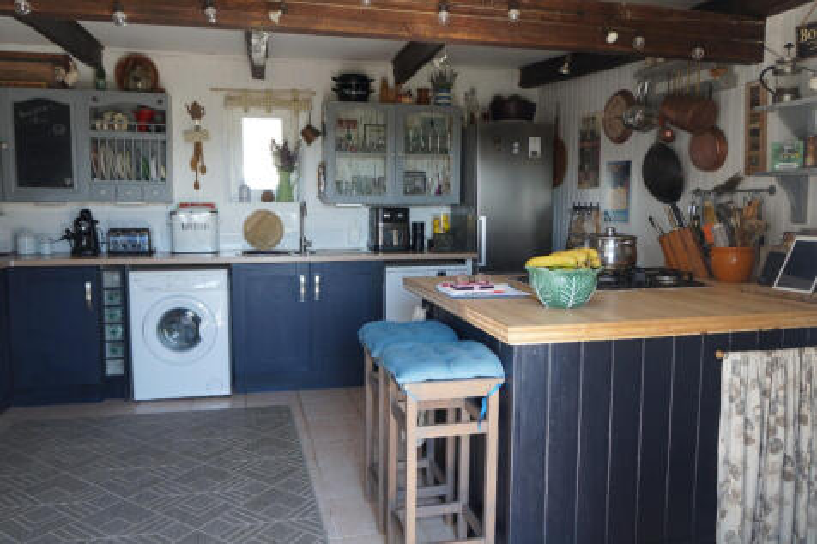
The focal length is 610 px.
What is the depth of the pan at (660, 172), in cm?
330.6
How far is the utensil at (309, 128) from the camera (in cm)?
458.5
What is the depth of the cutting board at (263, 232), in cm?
460.2
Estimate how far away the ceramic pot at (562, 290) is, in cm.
216.1
